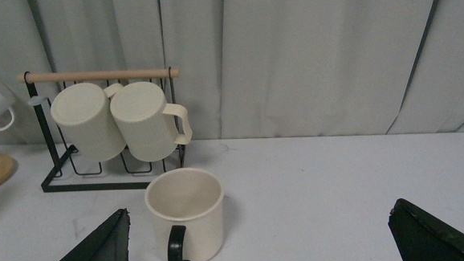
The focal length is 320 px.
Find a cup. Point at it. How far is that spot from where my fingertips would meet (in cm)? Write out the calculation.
Where the fingertips would meet: at (246, 210), depth: about 10.0 cm
Cup: at (184, 198), depth: about 44.1 cm
Ahead = object depth - fingertip depth = 44.1 - 10.0 = 34.1 cm
Right of the fingertips: about -5.9 cm
Down from the fingertips: about 6.0 cm
Distance = sqrt(ahead^2 + right^2 + down^2) = sqrt(34.1^2 + (-5.9)^2 + 6.0^2) = 35.1 cm
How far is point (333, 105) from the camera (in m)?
0.59
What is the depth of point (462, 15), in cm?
48.4
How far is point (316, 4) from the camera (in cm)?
48.3
